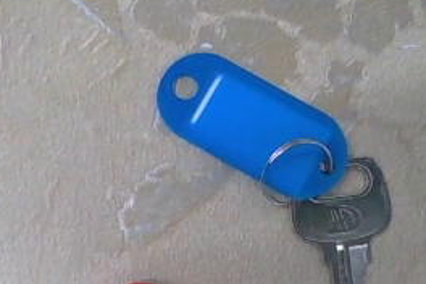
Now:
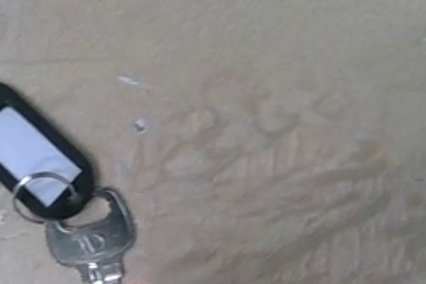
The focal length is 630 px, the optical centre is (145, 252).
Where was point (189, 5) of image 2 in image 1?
out of view
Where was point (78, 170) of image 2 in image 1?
out of view
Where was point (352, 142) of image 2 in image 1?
out of view
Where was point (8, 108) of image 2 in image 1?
out of view
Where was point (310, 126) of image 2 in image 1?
out of view
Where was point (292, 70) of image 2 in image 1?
out of view
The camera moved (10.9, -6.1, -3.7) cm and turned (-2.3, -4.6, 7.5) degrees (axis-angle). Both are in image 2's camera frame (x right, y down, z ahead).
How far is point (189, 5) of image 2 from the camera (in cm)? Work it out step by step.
In image 1: out of view, so can't triangulate
Depth ≈ 17.6 cm
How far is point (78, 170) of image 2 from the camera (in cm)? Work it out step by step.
In image 1: out of view, so can't triangulate
Depth ≈ 17.7 cm
